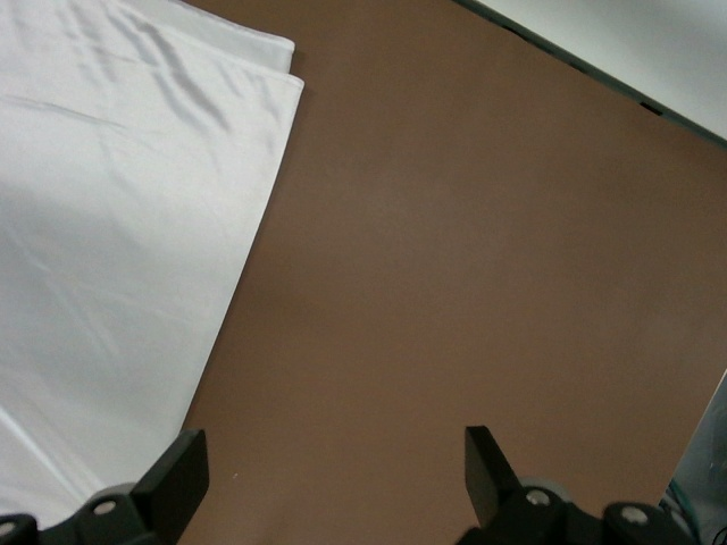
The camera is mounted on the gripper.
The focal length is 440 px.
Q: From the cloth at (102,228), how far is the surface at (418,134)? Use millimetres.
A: Roughly 419 millimetres
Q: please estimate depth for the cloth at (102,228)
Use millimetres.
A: Roughly 546 millimetres
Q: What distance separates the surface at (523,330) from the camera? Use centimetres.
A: Roughly 62.6 centimetres
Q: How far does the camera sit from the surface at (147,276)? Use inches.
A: Roughly 22.0 inches
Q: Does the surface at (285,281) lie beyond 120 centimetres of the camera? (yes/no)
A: No
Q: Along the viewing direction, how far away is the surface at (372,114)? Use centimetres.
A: Roughly 56.5 centimetres
